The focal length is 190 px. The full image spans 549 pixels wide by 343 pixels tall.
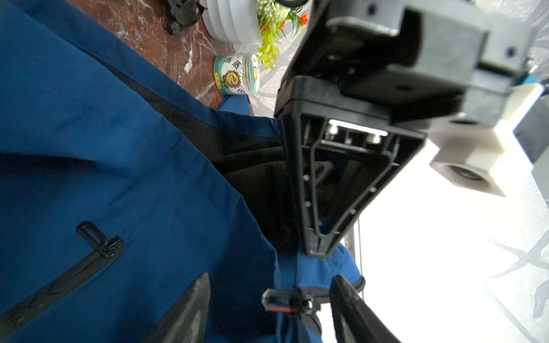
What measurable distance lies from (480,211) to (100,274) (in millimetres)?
935

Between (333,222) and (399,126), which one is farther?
(333,222)

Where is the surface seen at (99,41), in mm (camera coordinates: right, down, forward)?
(-134, -99, 154)

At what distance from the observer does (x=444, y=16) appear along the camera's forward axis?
0.178ft

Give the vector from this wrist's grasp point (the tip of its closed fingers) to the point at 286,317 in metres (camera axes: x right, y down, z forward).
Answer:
(0.012, 0.028, 0.017)

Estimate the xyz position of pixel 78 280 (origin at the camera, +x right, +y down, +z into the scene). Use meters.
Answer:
(-0.130, 0.069, 0.132)

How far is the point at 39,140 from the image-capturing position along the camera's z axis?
9.5 cm

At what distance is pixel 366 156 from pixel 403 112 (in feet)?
0.084

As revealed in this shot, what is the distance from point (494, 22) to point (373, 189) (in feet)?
0.221

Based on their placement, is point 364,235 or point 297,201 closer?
point 297,201

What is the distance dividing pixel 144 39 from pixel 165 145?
0.182 meters

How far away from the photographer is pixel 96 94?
0.109m

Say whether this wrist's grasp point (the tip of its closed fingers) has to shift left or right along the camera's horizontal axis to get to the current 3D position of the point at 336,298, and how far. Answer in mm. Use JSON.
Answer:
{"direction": "right", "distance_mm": 31}

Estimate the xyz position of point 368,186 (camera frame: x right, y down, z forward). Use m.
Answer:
(0.052, 0.006, 0.100)

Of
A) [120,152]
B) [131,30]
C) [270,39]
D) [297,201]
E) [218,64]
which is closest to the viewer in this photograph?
[297,201]

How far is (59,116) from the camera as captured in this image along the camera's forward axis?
0.097 metres

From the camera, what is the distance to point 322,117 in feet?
0.274

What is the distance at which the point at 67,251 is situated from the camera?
0.135 m

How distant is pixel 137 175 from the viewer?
6.39 inches

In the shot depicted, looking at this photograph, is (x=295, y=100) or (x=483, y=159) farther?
(x=483, y=159)

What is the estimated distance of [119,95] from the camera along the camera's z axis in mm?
120

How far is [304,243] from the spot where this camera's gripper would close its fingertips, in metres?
0.030

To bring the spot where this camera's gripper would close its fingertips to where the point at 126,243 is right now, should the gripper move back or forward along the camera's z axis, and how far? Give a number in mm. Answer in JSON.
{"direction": "forward", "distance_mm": 61}

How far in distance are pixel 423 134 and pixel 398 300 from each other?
0.670m

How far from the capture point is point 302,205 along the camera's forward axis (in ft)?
0.339

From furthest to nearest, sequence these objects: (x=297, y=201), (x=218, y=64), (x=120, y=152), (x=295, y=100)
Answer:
1. (x=218, y=64)
2. (x=120, y=152)
3. (x=297, y=201)
4. (x=295, y=100)

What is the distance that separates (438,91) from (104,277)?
8.46 inches
